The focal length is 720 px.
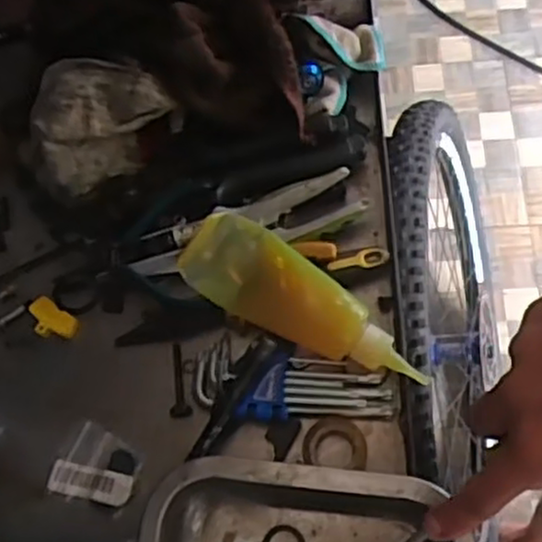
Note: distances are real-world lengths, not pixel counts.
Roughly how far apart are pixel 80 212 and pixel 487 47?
1.328 m

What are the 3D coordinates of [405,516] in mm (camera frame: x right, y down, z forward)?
(81, 147, 425)

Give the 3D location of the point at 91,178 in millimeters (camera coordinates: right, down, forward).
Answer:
(-132, -68, 543)

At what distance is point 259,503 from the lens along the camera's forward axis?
437 millimetres

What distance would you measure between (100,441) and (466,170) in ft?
2.784

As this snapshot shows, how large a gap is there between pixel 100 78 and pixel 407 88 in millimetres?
1215

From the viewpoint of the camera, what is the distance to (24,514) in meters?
0.475

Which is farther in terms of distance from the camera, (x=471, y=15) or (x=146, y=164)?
(x=471, y=15)

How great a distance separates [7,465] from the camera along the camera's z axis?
49.0cm

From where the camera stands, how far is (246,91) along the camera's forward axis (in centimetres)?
51.8

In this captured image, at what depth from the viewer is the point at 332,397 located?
1.575 feet

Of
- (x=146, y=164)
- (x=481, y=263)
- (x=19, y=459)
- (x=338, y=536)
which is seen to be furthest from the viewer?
(x=481, y=263)

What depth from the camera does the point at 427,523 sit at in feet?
1.204

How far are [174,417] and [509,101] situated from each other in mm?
1321

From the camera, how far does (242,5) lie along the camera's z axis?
0.508 metres

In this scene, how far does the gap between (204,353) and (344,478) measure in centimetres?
14.0

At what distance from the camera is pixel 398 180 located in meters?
0.789

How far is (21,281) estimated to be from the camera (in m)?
0.534

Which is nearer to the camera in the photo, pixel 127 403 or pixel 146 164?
pixel 127 403

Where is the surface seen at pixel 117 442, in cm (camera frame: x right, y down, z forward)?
(-10.2, 11.4, 48.3)

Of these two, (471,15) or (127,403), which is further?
(471,15)

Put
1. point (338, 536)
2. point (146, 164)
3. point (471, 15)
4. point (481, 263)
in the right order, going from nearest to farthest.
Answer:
point (338, 536), point (146, 164), point (481, 263), point (471, 15)

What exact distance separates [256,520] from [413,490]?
10.2cm
